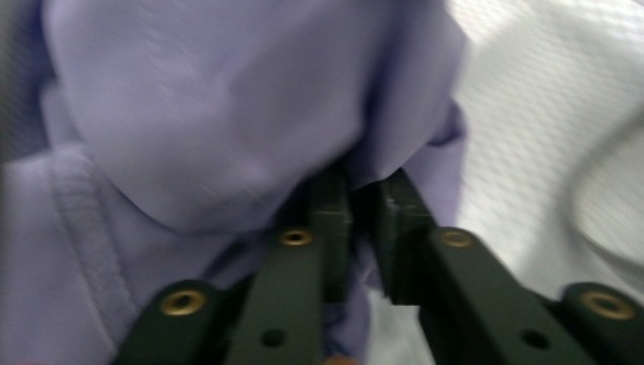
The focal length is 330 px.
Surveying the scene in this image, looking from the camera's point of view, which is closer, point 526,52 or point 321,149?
point 321,149

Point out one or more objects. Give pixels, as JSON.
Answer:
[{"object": "purple garment", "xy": [190, 114]}]

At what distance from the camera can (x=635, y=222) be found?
0.379 ft

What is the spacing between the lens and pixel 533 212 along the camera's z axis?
11.7 centimetres

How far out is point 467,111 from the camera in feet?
0.42

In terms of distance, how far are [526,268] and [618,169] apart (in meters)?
0.06

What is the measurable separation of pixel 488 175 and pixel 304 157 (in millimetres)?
66

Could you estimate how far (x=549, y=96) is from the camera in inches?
5.53

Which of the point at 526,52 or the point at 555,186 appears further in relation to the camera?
the point at 526,52

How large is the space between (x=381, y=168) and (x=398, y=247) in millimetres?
24

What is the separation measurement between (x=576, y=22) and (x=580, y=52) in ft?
0.07

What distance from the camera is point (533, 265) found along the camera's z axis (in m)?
0.11

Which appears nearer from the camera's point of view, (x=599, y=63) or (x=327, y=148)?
(x=327, y=148)

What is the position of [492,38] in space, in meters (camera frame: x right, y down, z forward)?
(0.081, -0.068, 0.155)

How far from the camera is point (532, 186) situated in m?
0.12

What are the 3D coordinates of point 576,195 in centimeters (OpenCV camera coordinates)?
(9.3, 0.5, 12.0)

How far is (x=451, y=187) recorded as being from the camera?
10.4cm

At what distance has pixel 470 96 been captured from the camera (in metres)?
0.14
